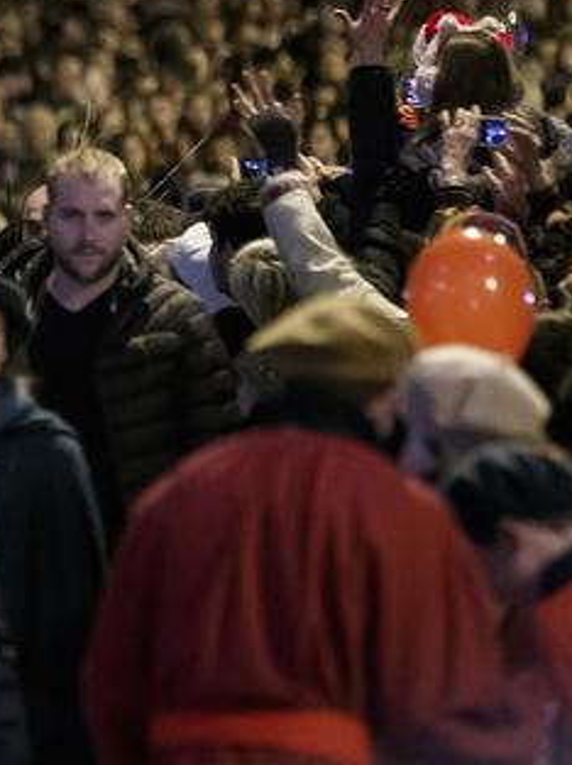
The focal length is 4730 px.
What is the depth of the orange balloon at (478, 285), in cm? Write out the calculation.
Edges: (404, 294), (536, 294)
True size ~ 28.9 cm
Size in pixels = 536 - 404 = 132 px
Depth = focal length * true size / size in pixels = 4730 * 28.9 / 132 = 1035.6 cm
